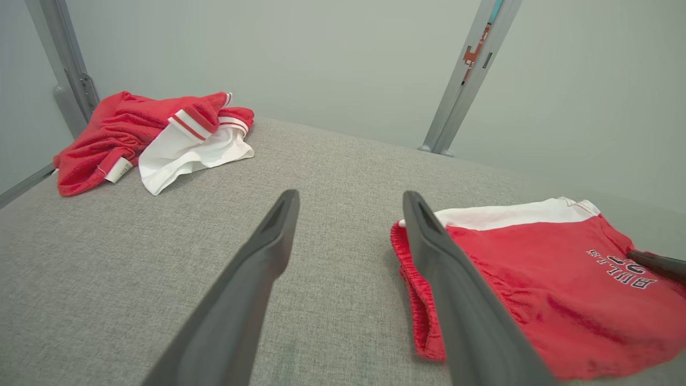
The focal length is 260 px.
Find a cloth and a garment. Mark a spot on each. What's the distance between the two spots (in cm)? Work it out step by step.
Cloth: pixel (196, 145), depth ≈ 28.0 cm
Garment: pixel (129, 117), depth ≈ 28.2 cm
Difference across the image ≈ 8.4 cm
Depth difference = 28.2 − 28.0 = 0.2 cm
Total distance = √(difference across the image² + depth difference²) = √(8.4² + 0.2²) = 8.4 cm
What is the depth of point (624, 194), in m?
0.752
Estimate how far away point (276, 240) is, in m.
0.081
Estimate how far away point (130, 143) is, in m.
0.264
